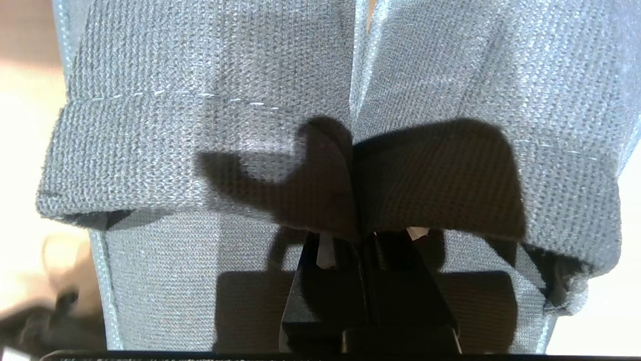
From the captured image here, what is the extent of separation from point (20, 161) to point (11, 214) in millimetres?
114

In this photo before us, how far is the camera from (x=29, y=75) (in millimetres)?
580

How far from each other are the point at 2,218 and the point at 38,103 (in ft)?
0.843

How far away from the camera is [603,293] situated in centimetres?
44.2

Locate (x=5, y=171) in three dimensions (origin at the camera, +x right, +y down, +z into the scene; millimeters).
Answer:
(-621, -16, 624)

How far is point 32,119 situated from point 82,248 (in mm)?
257

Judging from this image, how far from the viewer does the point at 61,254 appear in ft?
2.056

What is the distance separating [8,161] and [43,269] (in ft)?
0.730

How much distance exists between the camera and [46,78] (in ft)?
1.882

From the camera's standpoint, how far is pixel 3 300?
0.674m

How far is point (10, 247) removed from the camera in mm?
649

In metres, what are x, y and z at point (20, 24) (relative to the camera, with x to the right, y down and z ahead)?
(-0.534, -0.274, 0.566)

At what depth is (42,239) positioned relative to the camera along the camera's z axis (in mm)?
630

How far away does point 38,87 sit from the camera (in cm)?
58.0

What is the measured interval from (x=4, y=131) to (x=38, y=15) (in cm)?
23.1

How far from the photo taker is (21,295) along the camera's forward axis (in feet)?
2.174

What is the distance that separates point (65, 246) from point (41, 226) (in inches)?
2.57

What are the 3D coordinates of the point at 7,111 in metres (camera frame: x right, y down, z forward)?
(-0.594, -0.129, 0.601)
